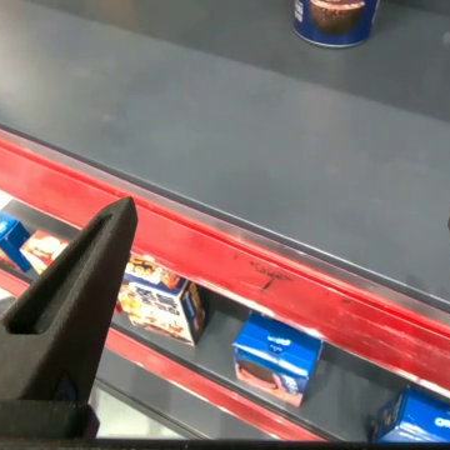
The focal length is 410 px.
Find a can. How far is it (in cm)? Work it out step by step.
Location: (334, 23)
Endpoints: (295, 23), (373, 23)
Size in pixels = 373 - 295 = 78 px
Physical size ≈ 7.1 cm
Depth = focal length × physical size / size in pixels = 410 × 7.1 / 78 = 37.3 cm
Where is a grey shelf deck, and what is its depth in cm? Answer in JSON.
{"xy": [325, 145], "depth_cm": 29.3}
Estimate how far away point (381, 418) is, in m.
0.478
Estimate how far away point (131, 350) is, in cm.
60.2
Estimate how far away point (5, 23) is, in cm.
36.9
